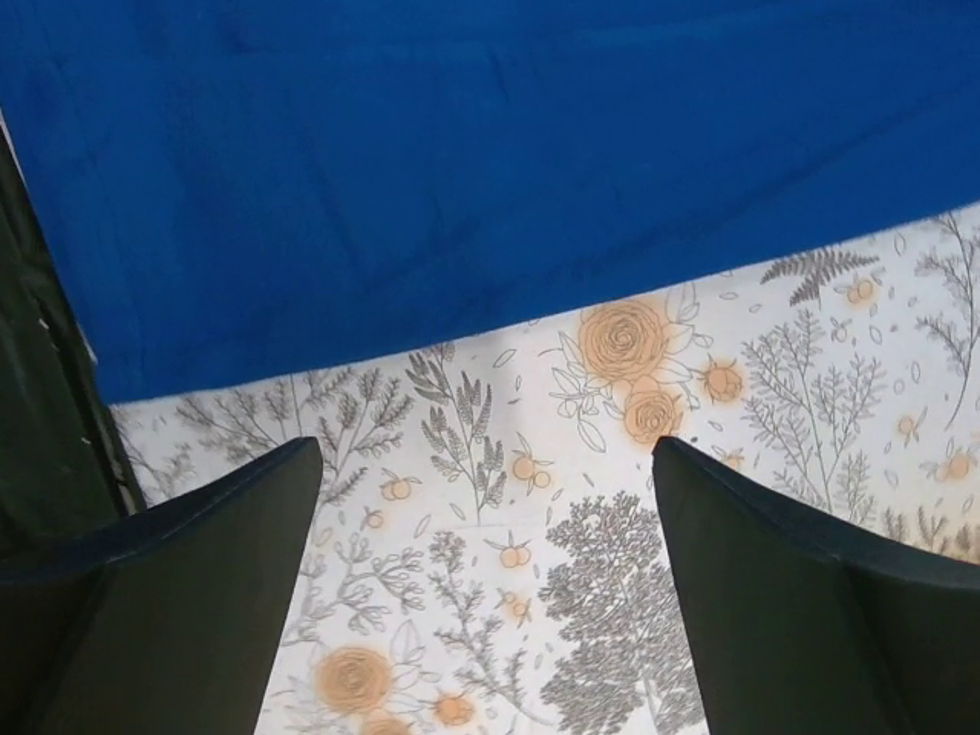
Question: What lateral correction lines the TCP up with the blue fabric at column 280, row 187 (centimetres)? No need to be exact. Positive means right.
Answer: -9

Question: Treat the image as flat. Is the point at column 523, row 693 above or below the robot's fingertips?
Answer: below

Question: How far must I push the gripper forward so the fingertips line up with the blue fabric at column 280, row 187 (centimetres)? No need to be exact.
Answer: 14

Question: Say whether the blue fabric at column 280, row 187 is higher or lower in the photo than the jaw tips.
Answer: higher

